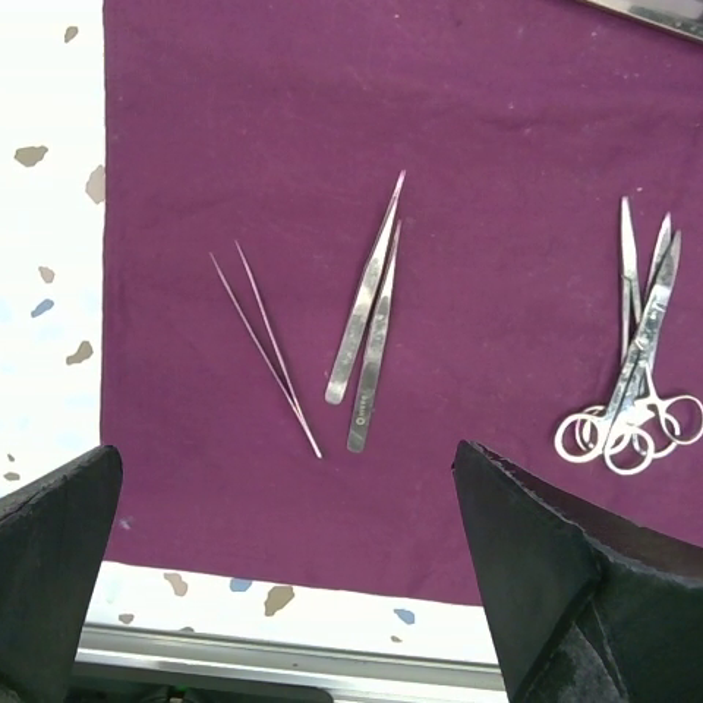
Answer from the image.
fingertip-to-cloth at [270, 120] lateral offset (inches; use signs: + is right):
-0.7
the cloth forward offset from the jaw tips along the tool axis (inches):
8.4
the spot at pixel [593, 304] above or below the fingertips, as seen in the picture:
above
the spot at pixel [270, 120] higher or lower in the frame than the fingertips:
higher
